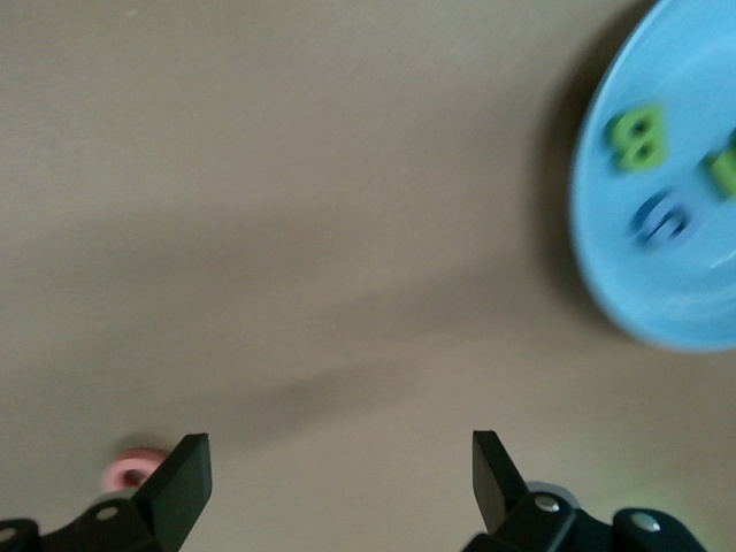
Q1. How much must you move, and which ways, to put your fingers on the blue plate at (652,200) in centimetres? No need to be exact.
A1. Right: 16 centimeters / up: 9 centimeters / forward: 8 centimeters.

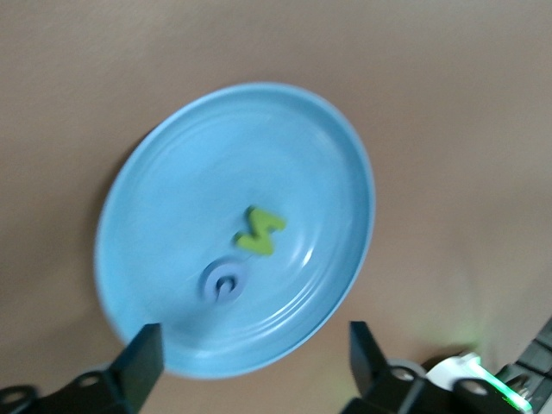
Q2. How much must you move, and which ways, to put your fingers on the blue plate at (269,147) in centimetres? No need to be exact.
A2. Right: 1 centimeter / up: 9 centimeters / forward: 7 centimeters.

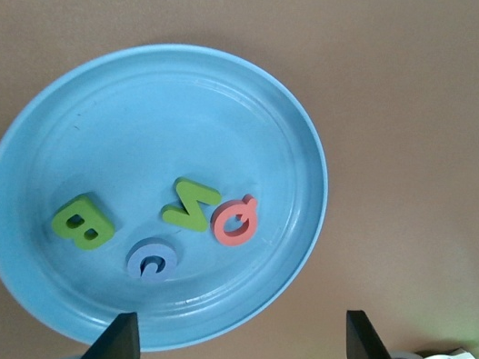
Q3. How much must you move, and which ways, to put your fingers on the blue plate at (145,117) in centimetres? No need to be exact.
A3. Left: 6 centimeters / up: 10 centimeters / forward: 5 centimeters.

